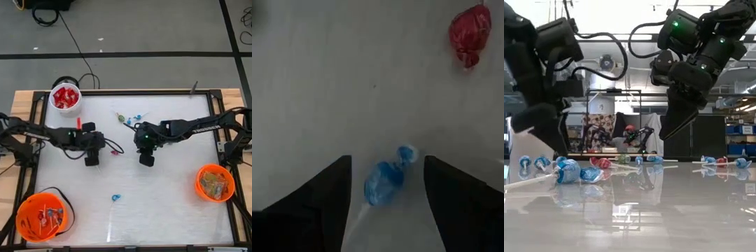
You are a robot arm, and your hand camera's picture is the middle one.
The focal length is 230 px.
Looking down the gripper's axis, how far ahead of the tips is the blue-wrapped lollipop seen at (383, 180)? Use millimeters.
17mm
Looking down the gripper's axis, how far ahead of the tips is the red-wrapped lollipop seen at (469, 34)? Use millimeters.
36mm
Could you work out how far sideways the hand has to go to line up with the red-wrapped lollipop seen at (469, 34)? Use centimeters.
4.3cm right
